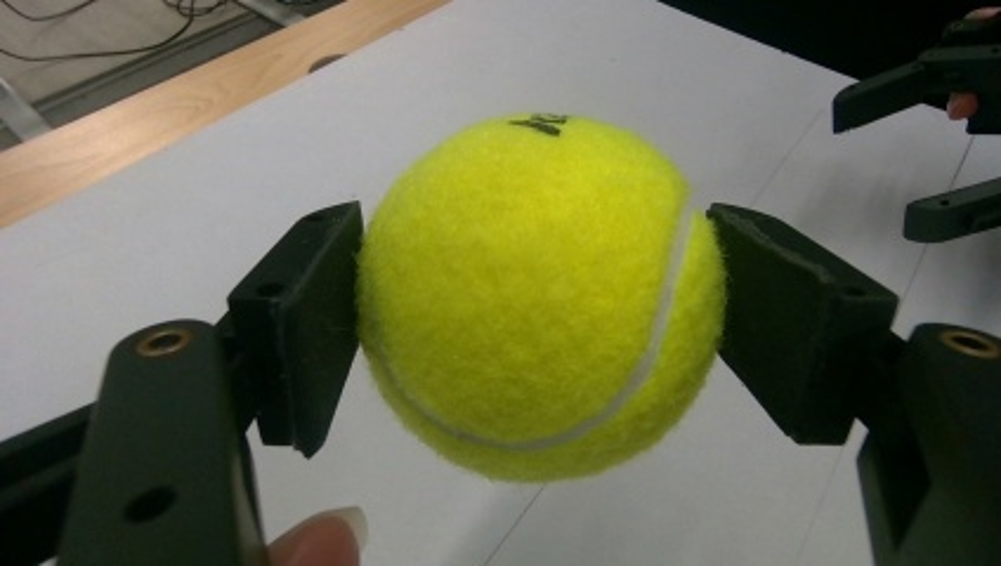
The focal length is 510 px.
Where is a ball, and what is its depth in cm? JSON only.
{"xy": [537, 293], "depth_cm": 5.9}
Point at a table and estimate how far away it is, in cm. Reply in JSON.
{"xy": [152, 237], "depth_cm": 27.1}
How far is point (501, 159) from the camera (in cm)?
6.5
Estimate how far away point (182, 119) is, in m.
0.37
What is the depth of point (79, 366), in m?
0.23
